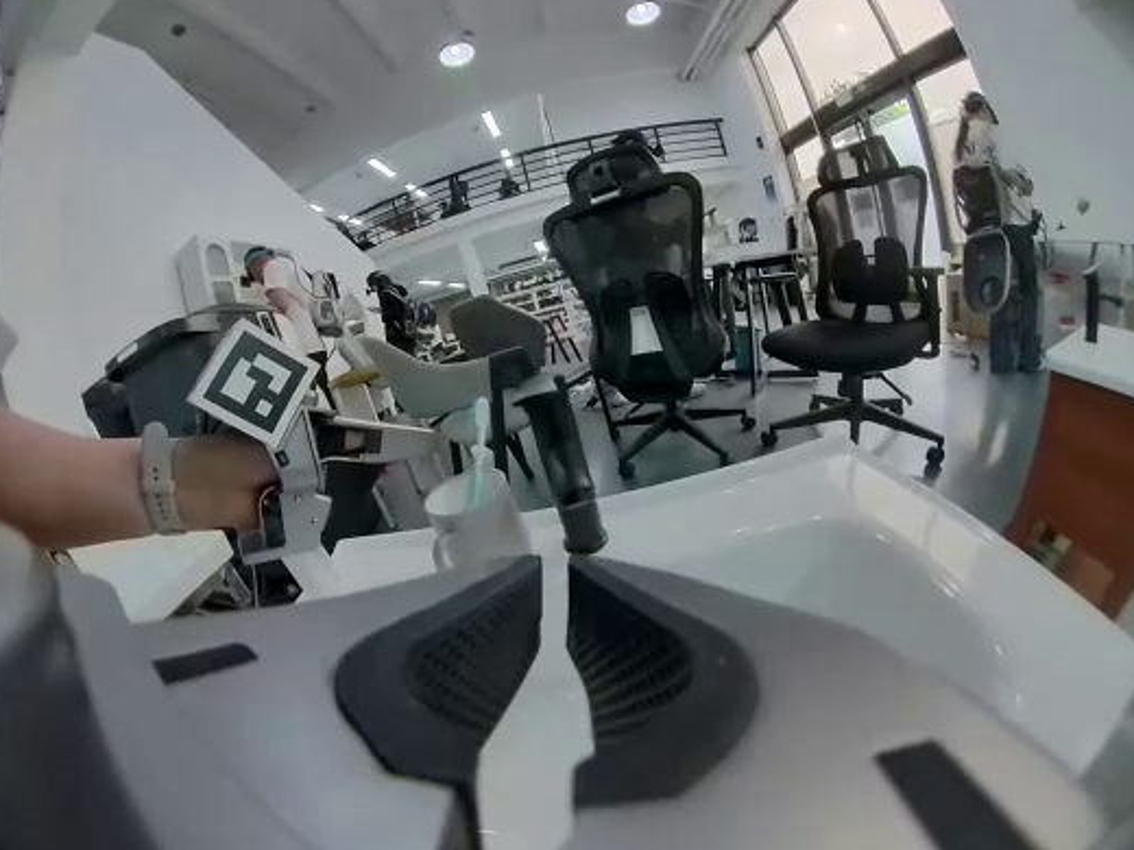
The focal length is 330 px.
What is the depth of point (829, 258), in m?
1.022
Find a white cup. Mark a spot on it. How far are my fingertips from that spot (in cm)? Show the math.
Where the fingertips would meet: pixel (537, 553), depth ~ 10.7 cm
White cup: pixel (474, 532), depth ~ 26.5 cm
Forward = object depth - fingertip depth = 26.5 - 10.7 = 15.8 cm
Right of the fingertips ~ -6.4 cm
Down from the fingertips ~ 6.1 cm
Distance = sqrt(forward**2 + right**2 + down**2) = sqrt(15.8**2 + (-6.4)**2 + 6.1**2) = 18.1 cm
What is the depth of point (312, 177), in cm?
427.5
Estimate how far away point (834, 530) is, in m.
0.237
